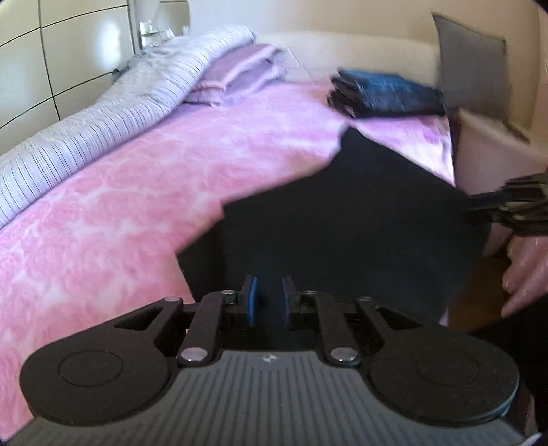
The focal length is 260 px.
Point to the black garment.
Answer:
[360,223]

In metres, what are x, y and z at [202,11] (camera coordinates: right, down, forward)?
(-0.381, -1.207, 1.107)

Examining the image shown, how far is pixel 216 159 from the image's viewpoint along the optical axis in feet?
1.739

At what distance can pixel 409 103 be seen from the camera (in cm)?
62.4

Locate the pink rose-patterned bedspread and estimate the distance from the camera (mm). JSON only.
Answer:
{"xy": [144, 192], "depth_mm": 450}

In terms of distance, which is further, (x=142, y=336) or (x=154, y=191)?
(x=154, y=191)

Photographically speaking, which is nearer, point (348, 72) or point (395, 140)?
point (395, 140)

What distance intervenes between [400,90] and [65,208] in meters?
0.947

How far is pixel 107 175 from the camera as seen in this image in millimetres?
532

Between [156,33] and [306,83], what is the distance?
54.10 inches

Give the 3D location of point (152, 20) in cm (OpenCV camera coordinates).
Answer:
(-90.0, -152.5, 139.3)

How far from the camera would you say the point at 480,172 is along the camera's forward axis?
0.669 m

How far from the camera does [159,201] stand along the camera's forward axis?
16.40 inches

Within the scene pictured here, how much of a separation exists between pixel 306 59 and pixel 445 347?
48.83 inches

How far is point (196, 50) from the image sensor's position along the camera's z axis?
2.772ft

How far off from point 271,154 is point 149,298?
372 mm

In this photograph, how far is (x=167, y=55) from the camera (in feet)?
2.885

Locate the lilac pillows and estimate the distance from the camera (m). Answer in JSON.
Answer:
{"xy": [240, 74], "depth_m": 0.937}

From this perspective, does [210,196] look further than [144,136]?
No

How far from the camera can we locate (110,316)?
233 millimetres
